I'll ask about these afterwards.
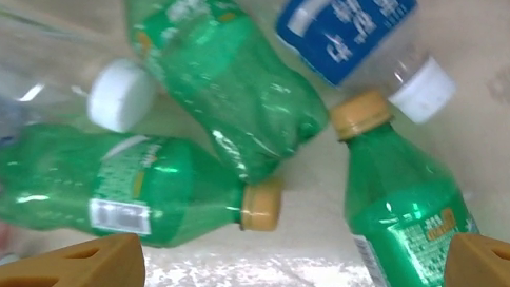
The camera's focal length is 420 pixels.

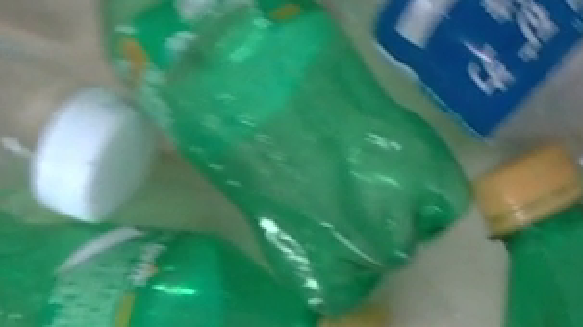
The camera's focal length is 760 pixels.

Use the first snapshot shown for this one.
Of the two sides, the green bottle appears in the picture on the left.
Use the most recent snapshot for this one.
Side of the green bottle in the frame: left.
